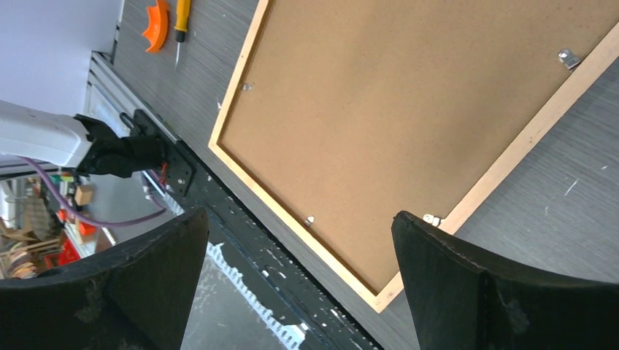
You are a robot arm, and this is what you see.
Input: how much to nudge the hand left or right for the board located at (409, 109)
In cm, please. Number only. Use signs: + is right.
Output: 10.9
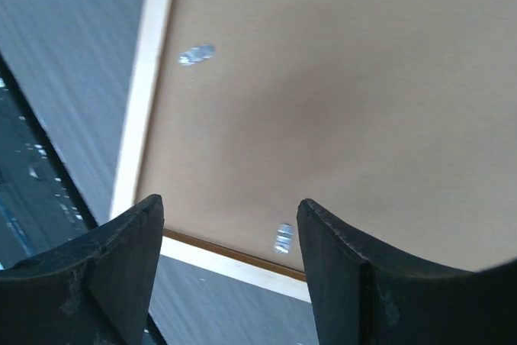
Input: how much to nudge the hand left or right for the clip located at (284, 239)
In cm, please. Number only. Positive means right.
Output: 3.7
